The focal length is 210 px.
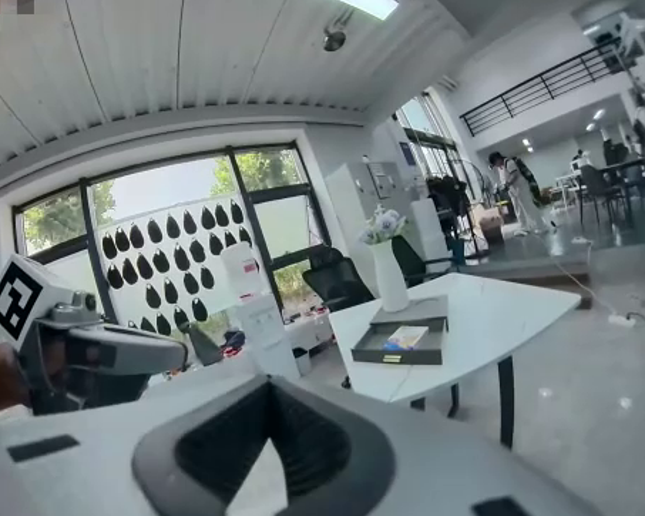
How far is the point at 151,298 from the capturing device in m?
1.676

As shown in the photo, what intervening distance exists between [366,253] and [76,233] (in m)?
3.084

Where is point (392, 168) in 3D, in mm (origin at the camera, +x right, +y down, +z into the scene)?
(915, -1132, 2704)

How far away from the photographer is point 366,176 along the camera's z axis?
240.4 centimetres

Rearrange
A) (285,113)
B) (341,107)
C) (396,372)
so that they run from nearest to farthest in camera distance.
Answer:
(396,372) → (285,113) → (341,107)

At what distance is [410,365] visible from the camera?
48.1 cm

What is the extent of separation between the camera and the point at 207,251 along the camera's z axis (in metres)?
2.063

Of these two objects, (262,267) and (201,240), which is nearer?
(201,240)

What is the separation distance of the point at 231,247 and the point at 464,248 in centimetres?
381.9

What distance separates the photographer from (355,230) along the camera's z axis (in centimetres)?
245.4

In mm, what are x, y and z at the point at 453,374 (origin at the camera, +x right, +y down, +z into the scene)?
(285, 234, 401)

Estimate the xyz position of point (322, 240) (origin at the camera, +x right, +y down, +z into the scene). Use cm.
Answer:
(0.3, -23.6, 286.4)

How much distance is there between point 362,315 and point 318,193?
215.3 centimetres

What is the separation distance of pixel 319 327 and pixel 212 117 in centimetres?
249.6

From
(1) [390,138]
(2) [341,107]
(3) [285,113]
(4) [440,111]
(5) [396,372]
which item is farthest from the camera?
(4) [440,111]

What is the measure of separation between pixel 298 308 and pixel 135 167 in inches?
97.55

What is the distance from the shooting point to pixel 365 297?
1.889 meters

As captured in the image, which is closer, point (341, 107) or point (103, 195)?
point (103, 195)

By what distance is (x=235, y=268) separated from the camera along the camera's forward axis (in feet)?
5.527

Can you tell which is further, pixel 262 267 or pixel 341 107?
pixel 341 107

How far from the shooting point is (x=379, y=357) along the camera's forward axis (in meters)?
0.528

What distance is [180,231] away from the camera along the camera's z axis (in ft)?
6.318

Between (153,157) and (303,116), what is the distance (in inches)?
74.29
